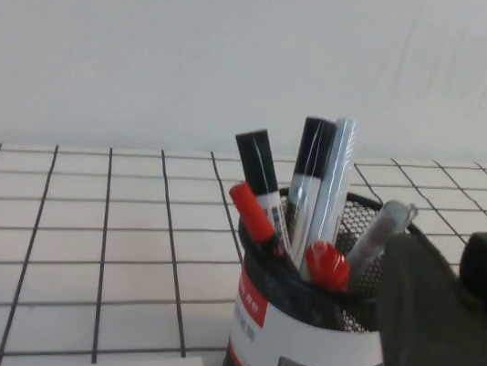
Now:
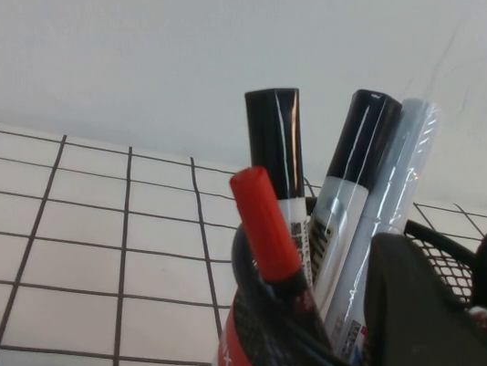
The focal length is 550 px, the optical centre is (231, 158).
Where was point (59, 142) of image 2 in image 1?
[108, 155]
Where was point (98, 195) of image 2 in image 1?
[145, 192]
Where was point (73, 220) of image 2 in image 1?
[131, 213]
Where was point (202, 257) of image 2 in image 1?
[229, 229]
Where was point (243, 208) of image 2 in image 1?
[239, 205]
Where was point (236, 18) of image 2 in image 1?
[233, 39]
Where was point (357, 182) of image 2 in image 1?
[312, 176]
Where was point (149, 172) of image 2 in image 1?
[180, 168]
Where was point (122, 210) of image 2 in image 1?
[165, 201]
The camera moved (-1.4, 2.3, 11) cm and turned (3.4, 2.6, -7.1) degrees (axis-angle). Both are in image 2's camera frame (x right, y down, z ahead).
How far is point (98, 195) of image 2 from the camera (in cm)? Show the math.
In image 1: (145, 192)
Lens distortion: small
Without the rotation = (145, 192) rotated by (-3.4, -2.6, 7.1) degrees = (113, 213)
Disparity in y = 213 - 195 = 18 px
Pixels from centre = 213 - 158 = 55 px
Depth = (focal length * move down - pixels from centre * move ahead) / disparity = (550 * 2.3 - 55 * 11) / 18 = (1265 - 605) / 18 = 660 / 18 = 36.7 cm
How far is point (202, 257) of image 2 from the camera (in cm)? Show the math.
In image 1: (229, 229)
Lens distortion: small
Without the rotation = (229, 229) rotated by (-3.4, -2.6, 7.1) degrees = (193, 260)
Disparity in x = 193 - 202 = -9 px, too small to triangulate
Depth by eye ≈ 32.9 cm
